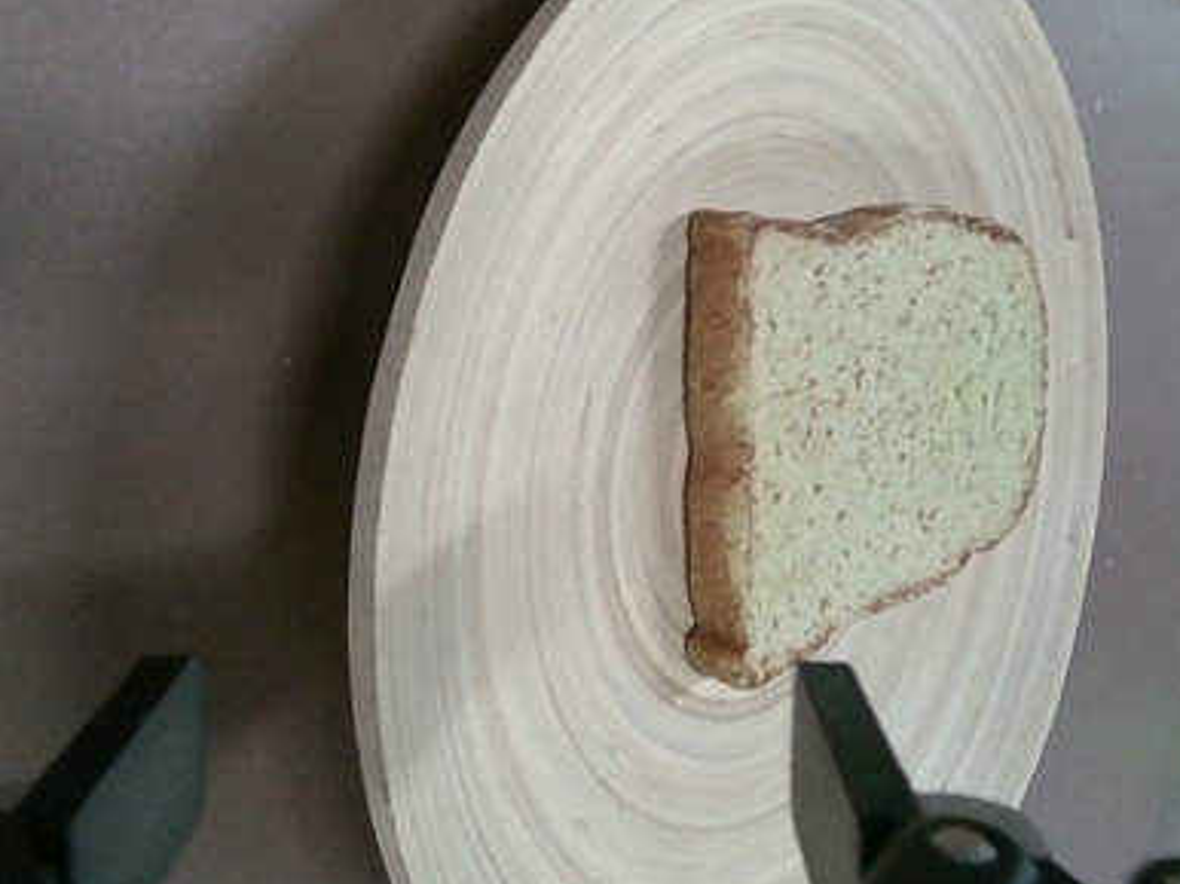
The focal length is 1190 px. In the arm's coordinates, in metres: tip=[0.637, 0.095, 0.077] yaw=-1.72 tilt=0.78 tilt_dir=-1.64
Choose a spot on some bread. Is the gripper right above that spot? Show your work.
Bread: at (869, 347)
Going straight down, the gripper lands at: (210, 624)
Gap right in the image ≈ 0.174 m
Gap up in the image ≈ 0.042 m
Image right, in the arm's axes = (cos(yaw), sin(yaw)) = (cos(-1.72), sin(-1.72)) = (-0.149, -0.989)
Image up, in the arm's axes = (-sin(yaw), cos(yaw)) = (0.989, -0.149)
Move = gap right × image right + gap up × image up = 0.174 × (-0.149, -0.989) + 0.042 × (0.989, -0.149) = (0.016, -0.178) m
Target = tip + move = (0.637, 0.095) + (0.016, -0.178) = (0.653, -0.083) m
Length of the move = √(0.016² + (-0.178)²) = 0.179 m
Lined up (within 0.02 m)? 0.179 ≥ 0.02, so no
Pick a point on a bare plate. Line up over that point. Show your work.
Bare plate: at (793, 41)
Going straight down, the gripper lands at: (210, 624)
Gap right in the image ≈ 0.147 m
Gap up in the image ≈ 0.121 m
Image right, in the arm's axes = (cos(yaw), sin(yaw)) = (cos(-1.72), sin(-1.72)) = (-0.149, -0.989)
Image up, in the arm's axes = (-sin(yaw), cos(yaw)) = (0.989, -0.149)
Move = gap right × image right + gap up × image up = 0.147 × (-0.149, -0.989) + 0.121 × (0.989, -0.149) = (0.098, -0.163) m
Target = tip + move = (0.637, 0.095) + (0.098, -0.163) = (0.735, -0.068) m
Length of the move = √(0.098² + (-0.163)²) = 0.190 m
Lined up to begin with (within 0.02 m)? 0.190 ≥ 0.02, so no
